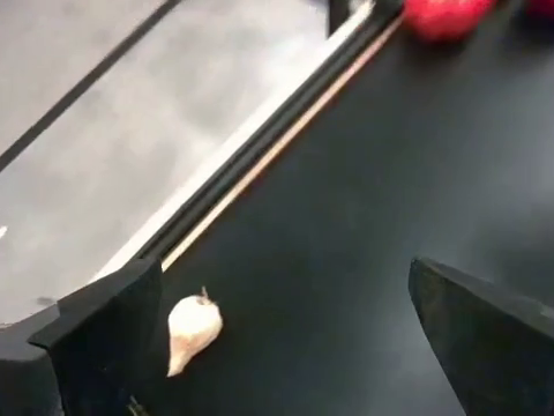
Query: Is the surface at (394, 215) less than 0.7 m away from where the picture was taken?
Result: yes
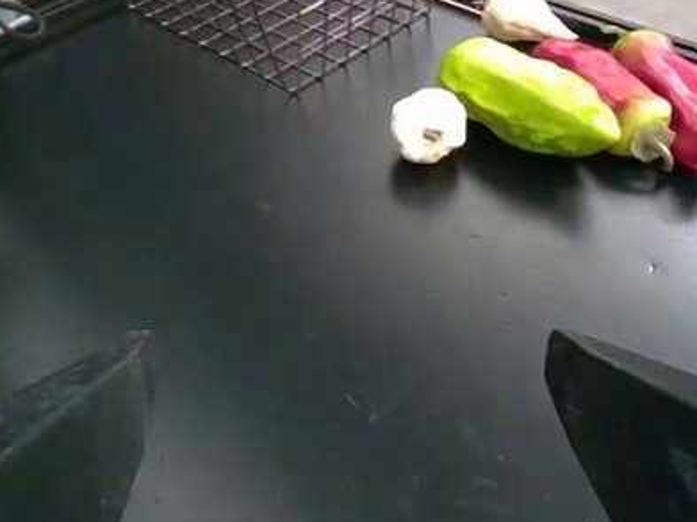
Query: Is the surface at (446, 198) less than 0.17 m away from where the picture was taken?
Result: no
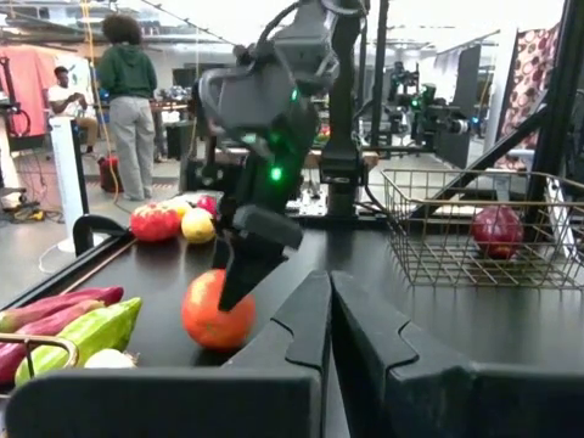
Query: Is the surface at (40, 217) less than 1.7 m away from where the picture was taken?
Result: no
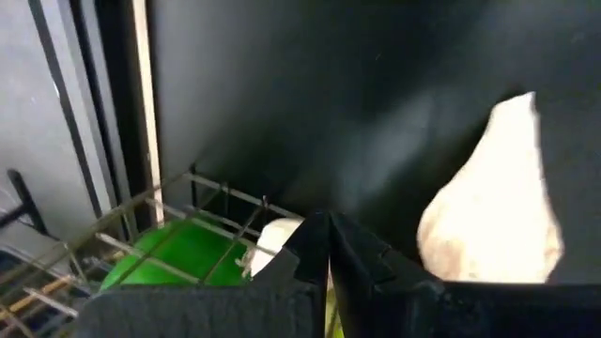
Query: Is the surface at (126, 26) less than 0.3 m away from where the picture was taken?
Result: yes
